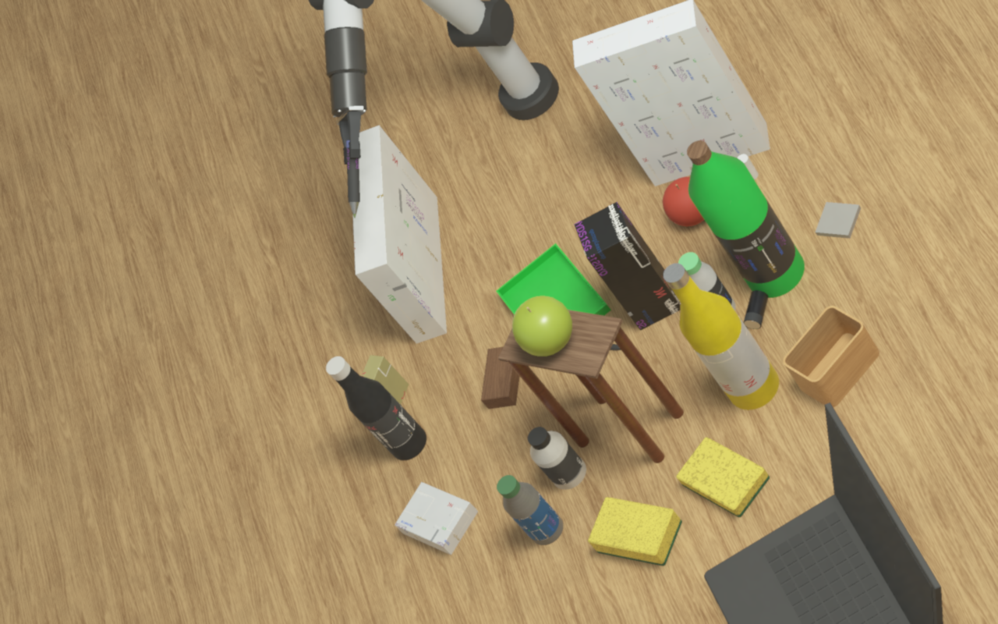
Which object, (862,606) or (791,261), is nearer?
(862,606)

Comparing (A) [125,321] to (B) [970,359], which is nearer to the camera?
(B) [970,359]

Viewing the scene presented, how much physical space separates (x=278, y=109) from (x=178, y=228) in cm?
26.9

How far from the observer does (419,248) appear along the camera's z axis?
368.3cm

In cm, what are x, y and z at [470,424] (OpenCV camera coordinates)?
(-4.2, 16.7, 356.3)

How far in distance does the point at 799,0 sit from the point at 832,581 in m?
1.021

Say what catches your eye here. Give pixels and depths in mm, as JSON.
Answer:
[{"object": "bin", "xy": [831, 356], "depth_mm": 3342}, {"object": "bottle", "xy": [379, 411], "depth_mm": 3480}]

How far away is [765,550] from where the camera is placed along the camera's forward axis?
126.40 inches

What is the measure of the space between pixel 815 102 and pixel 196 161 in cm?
113.2

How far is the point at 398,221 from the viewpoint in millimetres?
3633

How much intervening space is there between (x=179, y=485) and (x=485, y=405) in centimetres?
53.6

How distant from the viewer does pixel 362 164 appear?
3.662m

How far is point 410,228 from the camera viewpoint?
3675mm

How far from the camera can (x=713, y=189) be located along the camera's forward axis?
3.257 meters

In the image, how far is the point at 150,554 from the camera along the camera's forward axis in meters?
3.703

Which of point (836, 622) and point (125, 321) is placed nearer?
point (836, 622)

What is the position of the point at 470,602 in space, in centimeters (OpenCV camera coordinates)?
(-4.0, 41.0, 339.1)

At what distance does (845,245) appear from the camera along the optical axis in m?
3.436
